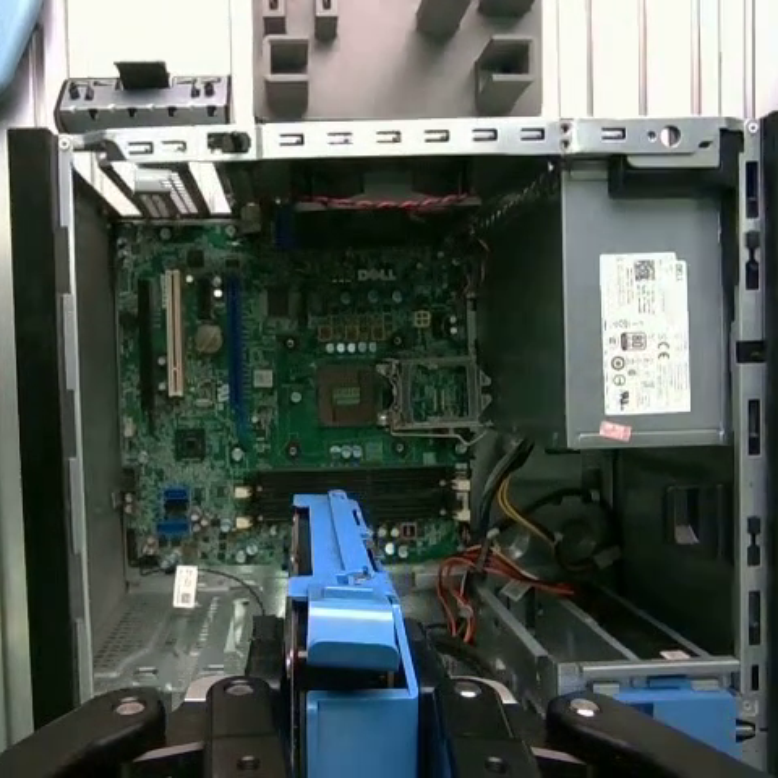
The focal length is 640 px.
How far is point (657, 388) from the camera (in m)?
0.309
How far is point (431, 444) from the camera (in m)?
0.451
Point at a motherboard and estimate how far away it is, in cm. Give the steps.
Position in the image: (286, 371)
Edges: (122, 396), (481, 391)
Apparent span = sqrt((481 - 122)^2 + (396 - 391)^2) = 359 px
True span: about 24.6 cm
Distance = focal length * true span / apparent span = 640 * 24.6 / 359 = 43.9 cm
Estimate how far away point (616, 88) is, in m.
0.465
